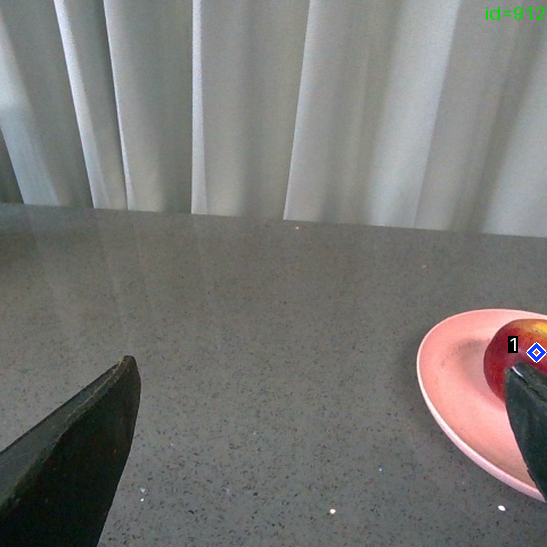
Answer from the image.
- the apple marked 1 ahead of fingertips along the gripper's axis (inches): 8.3
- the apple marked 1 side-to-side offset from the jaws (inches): right 8.0
